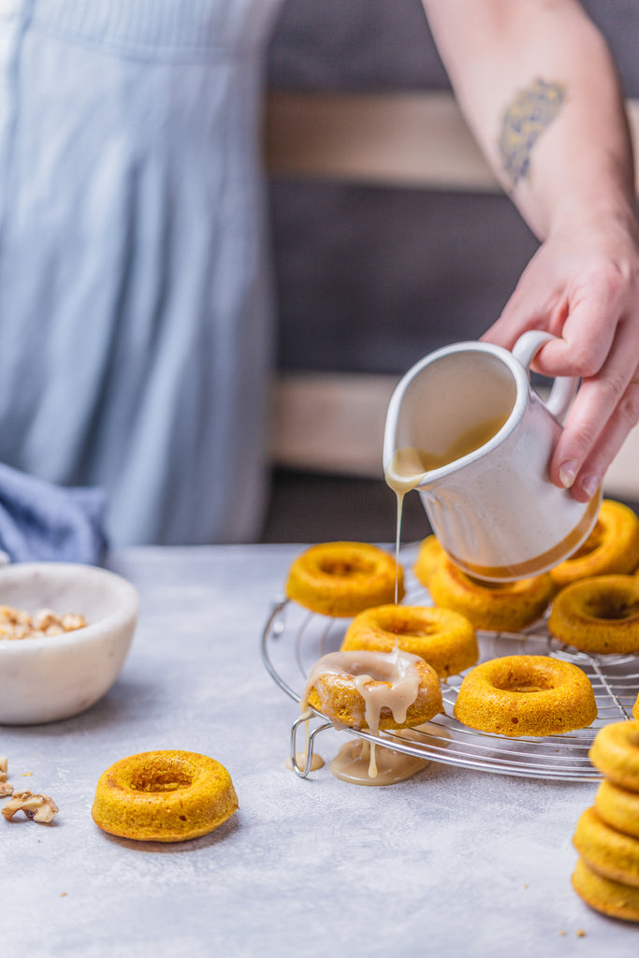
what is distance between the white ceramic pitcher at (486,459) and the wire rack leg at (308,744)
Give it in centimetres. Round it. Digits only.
15

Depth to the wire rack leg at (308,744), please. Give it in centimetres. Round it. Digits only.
67

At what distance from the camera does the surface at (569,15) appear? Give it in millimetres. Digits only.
920

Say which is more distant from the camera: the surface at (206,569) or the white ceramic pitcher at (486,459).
surface at (206,569)

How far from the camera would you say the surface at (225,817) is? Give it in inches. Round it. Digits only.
25

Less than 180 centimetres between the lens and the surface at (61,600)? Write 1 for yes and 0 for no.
1

